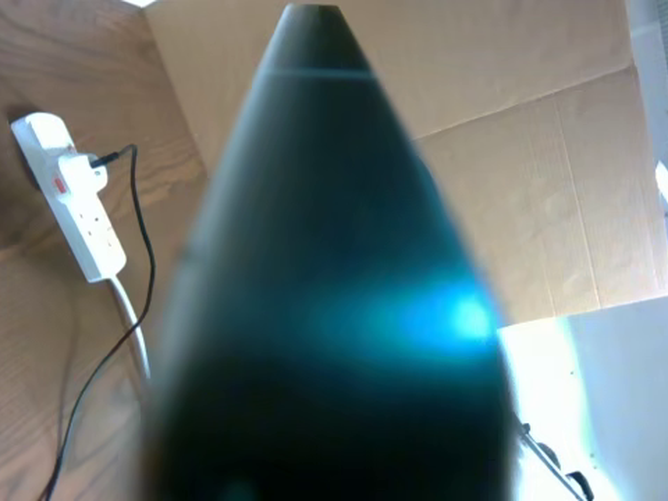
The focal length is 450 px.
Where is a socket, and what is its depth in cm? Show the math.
Position in the image: (71, 183)
Opposite edges: (39, 113), (119, 269)
Apparent size = √((119 − 39)² + (269 − 113)²) = 175 px
Physical size ≈ 20.4 cm
Distance from the camera = focal length × physical size ÷ apparent size = 450 × 20.4 ÷ 175 = 52.5 cm
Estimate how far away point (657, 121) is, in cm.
288.8
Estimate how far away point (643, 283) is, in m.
0.806
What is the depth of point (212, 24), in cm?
85.6
